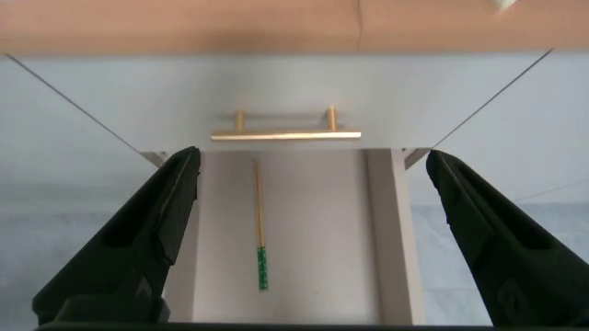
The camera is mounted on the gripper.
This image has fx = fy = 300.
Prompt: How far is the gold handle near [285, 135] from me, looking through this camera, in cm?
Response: 31.5 centimetres

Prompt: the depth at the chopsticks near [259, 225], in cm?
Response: 57.9 centimetres

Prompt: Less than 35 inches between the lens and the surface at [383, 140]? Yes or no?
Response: yes

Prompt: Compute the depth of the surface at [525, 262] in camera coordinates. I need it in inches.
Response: 3.1 inches

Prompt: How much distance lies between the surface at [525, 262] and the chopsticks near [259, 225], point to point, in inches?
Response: 20.6 inches

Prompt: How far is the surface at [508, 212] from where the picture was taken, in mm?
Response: 95 millimetres

